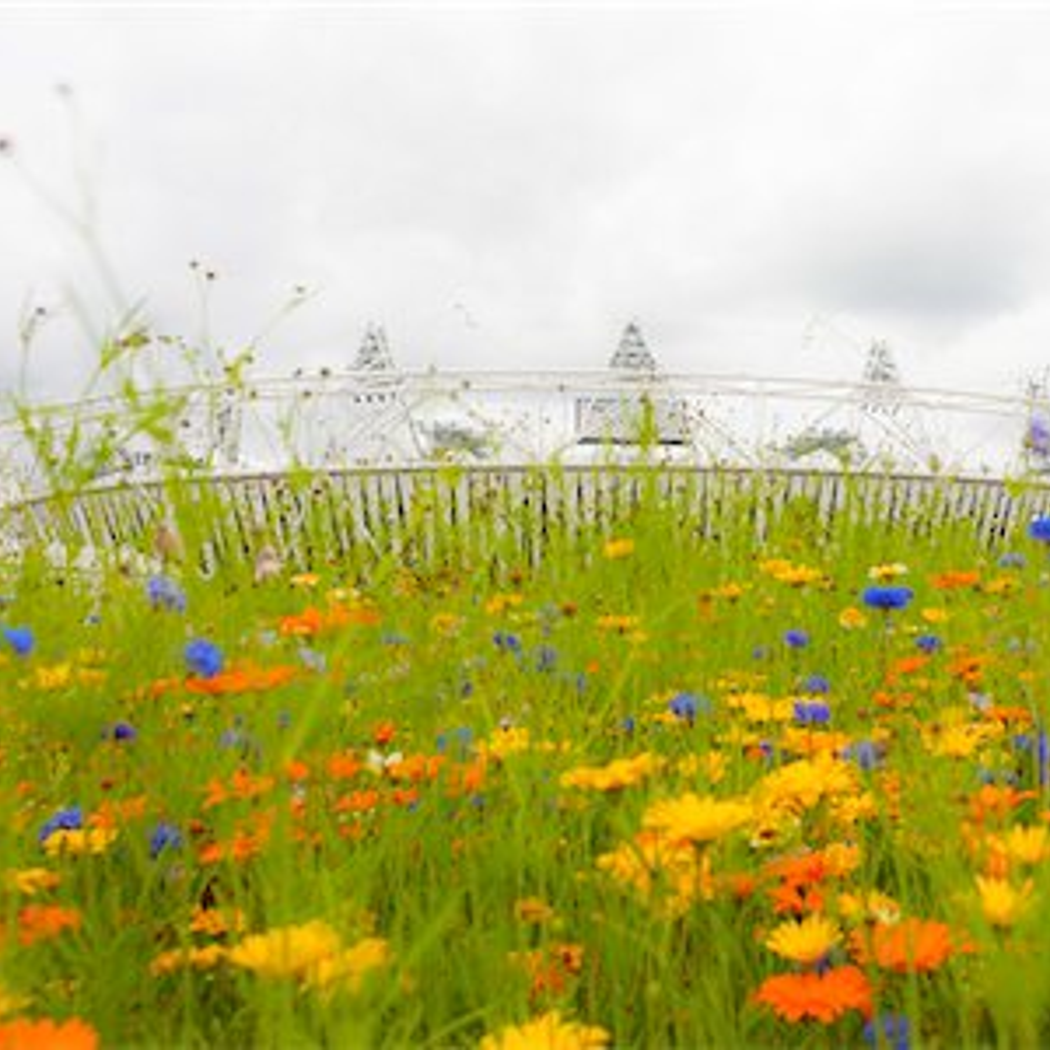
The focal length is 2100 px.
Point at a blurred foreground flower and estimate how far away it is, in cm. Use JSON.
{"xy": [817, 995], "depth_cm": 94.2}
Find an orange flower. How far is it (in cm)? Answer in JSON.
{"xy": [908, 946], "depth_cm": 92.6}
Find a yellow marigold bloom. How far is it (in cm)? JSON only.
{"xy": [288, 950], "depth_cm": 88.5}
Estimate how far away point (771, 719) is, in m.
1.364
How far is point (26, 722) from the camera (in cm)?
133.8
